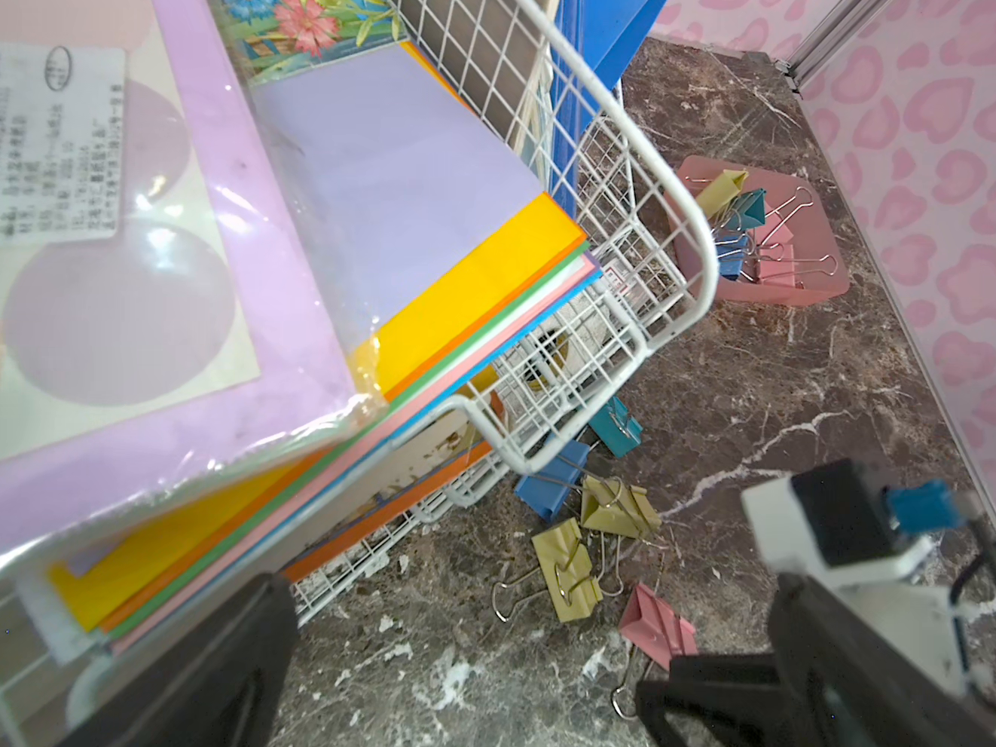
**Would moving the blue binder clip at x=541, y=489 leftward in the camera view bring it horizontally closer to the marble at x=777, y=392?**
No

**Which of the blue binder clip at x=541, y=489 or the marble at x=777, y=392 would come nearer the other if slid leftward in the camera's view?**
The marble

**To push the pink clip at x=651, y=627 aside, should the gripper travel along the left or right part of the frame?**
Right

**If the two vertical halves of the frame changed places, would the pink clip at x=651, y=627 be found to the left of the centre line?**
Yes

